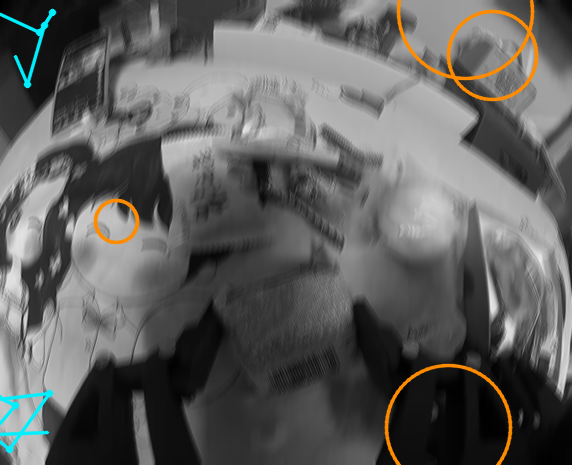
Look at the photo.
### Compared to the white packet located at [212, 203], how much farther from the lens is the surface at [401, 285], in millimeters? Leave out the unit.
20

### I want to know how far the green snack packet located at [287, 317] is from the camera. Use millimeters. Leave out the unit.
97

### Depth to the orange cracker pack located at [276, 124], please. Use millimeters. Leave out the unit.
118

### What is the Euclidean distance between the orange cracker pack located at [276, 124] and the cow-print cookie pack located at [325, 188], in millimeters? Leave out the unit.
48

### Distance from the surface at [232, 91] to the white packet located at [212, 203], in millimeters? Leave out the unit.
136

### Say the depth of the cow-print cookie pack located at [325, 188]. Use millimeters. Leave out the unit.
138

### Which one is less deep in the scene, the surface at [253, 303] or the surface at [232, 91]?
surface at [253, 303]

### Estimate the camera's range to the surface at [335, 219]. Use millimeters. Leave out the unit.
149

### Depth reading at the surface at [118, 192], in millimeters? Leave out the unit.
127

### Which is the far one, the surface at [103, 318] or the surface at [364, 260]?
surface at [364, 260]

